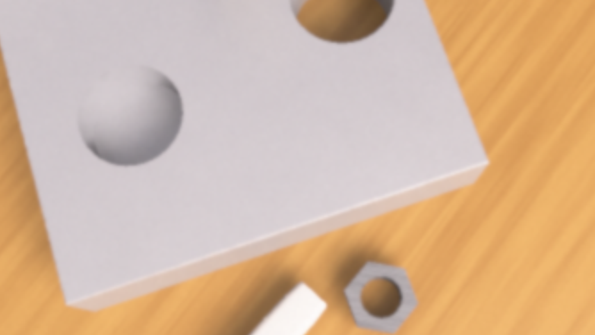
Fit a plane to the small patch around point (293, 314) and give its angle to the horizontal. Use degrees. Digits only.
0

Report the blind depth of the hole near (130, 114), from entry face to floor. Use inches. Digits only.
0.7

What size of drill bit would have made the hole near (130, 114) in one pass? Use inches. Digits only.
1.2

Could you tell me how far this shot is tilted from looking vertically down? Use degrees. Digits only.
13

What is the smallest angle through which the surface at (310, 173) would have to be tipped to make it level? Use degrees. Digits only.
0

